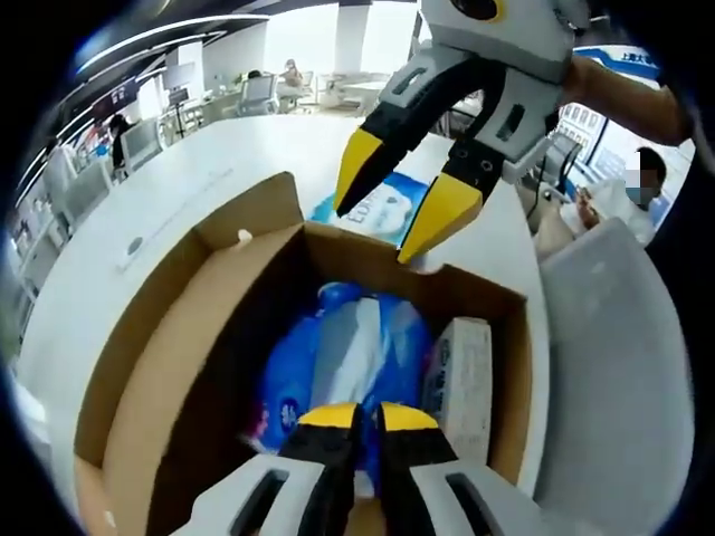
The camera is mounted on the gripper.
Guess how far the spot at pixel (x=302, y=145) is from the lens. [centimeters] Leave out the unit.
43.4

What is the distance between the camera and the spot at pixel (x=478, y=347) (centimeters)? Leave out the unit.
13.1

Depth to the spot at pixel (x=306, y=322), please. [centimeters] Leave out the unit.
14.9

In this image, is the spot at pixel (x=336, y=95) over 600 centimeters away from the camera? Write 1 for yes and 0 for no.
0

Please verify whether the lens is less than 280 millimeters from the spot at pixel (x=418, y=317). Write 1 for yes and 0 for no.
1

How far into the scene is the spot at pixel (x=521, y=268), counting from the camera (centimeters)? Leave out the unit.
27.5

